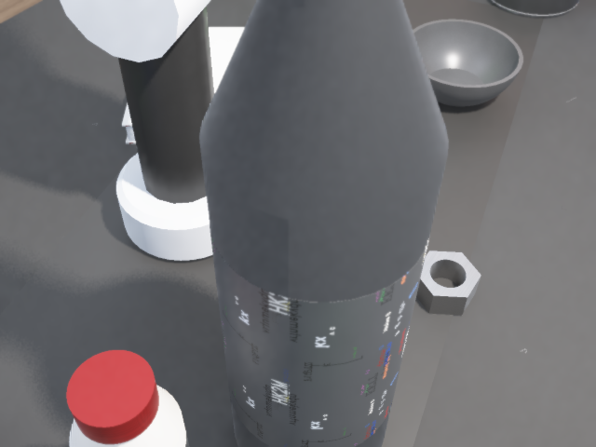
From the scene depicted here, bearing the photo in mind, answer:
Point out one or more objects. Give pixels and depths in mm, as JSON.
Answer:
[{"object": "nut", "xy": [450, 271], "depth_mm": 409}]

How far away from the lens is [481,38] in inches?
21.32

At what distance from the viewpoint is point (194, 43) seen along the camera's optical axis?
337mm

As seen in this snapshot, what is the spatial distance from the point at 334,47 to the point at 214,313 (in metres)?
0.249

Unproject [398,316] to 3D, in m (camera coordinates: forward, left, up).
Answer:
(0.243, -0.034, -0.032)

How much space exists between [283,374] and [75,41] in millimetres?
422

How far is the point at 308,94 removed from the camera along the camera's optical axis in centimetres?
17.7

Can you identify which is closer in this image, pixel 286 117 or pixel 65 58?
pixel 286 117

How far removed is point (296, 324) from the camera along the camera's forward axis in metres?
0.228

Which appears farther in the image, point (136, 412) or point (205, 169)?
point (136, 412)

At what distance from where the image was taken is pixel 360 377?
25.7 centimetres

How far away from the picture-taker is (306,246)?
199mm

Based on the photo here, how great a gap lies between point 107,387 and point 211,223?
7.1cm

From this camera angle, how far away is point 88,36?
0.323 meters

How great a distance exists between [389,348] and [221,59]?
1.109 feet

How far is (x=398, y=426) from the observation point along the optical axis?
0.352 metres

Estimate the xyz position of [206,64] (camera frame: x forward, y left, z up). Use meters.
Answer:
(0.353, 0.046, 0.079)

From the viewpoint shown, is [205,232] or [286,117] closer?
[286,117]
